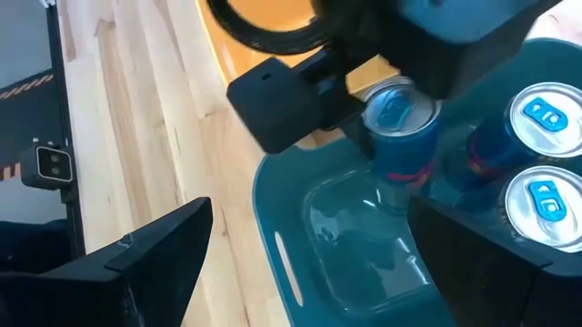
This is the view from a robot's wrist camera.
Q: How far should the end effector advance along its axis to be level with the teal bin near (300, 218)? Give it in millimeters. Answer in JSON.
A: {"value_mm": 187}
